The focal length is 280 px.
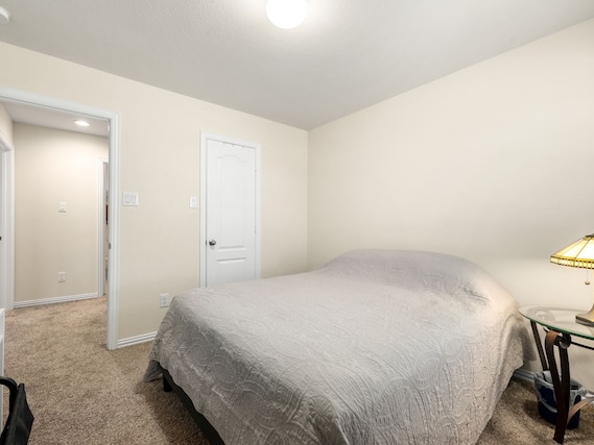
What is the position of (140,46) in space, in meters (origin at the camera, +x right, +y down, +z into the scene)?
(-1.13, -1.27, 1.97)

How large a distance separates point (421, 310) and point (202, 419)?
1.28 meters

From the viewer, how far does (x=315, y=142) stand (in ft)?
12.2

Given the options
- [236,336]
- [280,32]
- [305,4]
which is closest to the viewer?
[236,336]

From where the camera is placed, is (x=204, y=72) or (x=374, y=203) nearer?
(x=204, y=72)

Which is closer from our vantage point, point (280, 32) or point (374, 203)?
point (280, 32)

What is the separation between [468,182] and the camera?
7.66 feet

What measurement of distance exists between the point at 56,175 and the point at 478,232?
16.1 ft

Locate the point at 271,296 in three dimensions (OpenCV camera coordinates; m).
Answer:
(-0.17, 0.49, 1.83)

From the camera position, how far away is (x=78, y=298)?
3.76 meters

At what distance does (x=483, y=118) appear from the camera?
7.39 ft

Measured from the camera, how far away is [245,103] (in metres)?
2.94

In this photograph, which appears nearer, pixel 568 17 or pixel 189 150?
pixel 568 17

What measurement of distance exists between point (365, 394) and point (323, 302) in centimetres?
85

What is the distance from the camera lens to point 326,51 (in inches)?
81.4

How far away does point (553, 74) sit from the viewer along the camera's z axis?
6.40 feet

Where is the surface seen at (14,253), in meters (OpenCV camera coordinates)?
(-3.52, 0.39, 3.32)

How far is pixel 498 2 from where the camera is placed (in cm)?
165

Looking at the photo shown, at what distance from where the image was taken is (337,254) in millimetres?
3379

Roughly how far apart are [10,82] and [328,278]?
2.84m

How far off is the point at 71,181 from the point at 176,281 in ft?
8.09

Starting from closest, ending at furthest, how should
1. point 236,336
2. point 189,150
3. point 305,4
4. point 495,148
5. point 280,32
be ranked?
point 236,336, point 305,4, point 280,32, point 495,148, point 189,150

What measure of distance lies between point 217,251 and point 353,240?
151cm
